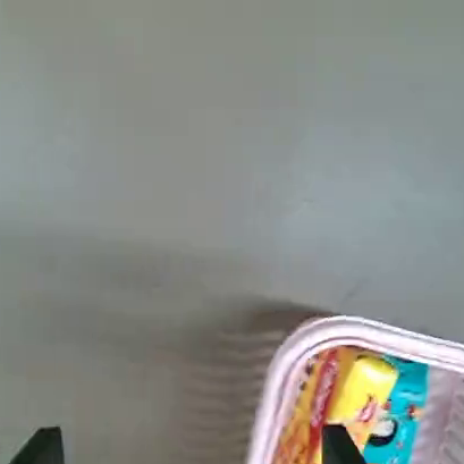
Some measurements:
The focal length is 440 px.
Operator question: is the teal packet on the right of the gripper? Write 1 for yes and 0 for no.
1

In the wrist-mounted camera's picture, how far above or below the tool's aim does the teal packet appear?
126 millimetres down

